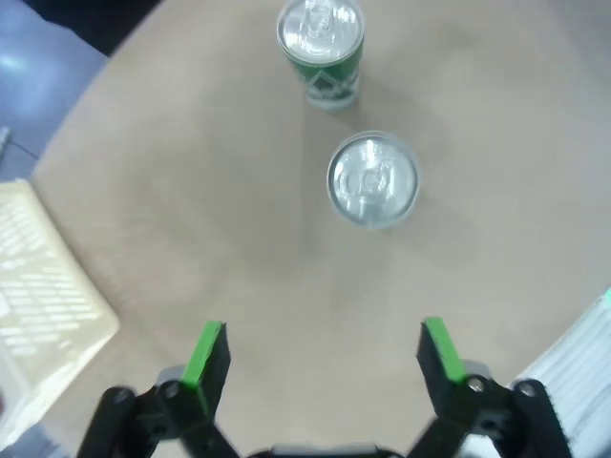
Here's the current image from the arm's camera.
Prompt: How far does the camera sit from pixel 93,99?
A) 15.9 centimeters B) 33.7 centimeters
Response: B) 33.7 centimeters

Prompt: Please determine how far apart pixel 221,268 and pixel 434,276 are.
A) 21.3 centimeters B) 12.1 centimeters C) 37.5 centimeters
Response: A) 21.3 centimeters

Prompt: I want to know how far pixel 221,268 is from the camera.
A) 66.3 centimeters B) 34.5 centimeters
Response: B) 34.5 centimeters

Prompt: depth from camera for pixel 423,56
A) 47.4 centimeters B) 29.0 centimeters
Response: B) 29.0 centimeters

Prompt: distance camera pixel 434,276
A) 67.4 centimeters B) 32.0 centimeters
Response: B) 32.0 centimeters

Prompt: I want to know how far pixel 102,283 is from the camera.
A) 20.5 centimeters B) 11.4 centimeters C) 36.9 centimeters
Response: C) 36.9 centimeters

